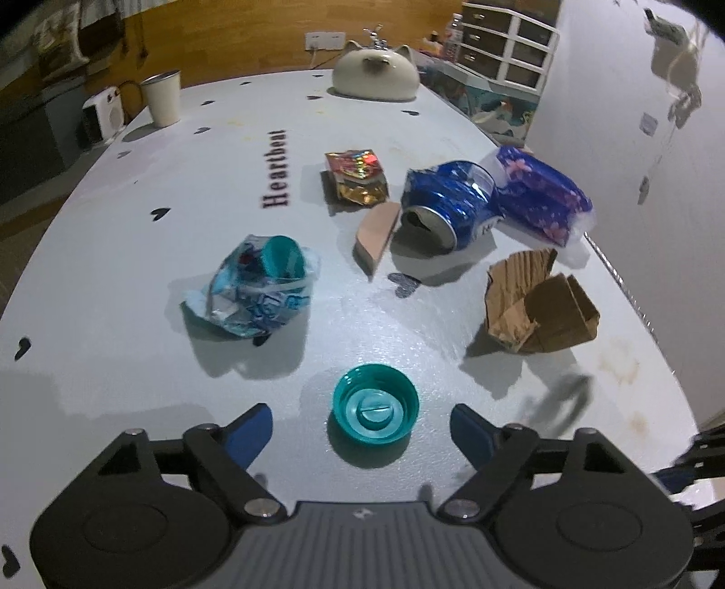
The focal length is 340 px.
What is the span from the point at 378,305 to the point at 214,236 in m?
0.17

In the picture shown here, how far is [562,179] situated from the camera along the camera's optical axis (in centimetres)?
27.2

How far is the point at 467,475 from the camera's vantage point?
0.595ft

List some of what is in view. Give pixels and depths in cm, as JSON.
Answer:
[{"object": "tan wedge", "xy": [375, 231], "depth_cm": 28.1}, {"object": "teal bottle cap", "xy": [375, 410], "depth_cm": 19.4}, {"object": "crumpled light-blue wrapper", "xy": [258, 290], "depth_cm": 18.9}, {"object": "foil snack wrapper", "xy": [357, 179], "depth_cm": 31.4}, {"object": "crushed blue can", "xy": [448, 204], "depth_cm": 24.8}, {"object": "blue tissue pack", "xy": [538, 194], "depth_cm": 29.5}]

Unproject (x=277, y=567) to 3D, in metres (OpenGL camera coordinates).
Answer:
(-0.014, -0.039, -0.044)

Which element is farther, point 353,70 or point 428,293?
point 353,70

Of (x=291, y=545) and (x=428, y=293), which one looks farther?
(x=428, y=293)

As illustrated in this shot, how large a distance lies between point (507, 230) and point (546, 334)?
15.4 cm

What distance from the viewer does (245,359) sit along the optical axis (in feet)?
0.71

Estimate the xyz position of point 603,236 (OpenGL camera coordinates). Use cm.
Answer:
(74.6, 29.2, -82.1)

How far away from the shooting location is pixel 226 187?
339 mm

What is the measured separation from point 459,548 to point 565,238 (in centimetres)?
35.7

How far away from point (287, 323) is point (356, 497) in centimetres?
12.8

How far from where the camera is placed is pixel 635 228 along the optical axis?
2.258 ft

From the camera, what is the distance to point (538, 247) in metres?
0.31

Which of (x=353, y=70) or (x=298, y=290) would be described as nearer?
(x=298, y=290)

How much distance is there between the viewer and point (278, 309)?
7.93 inches

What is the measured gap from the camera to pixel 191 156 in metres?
0.39
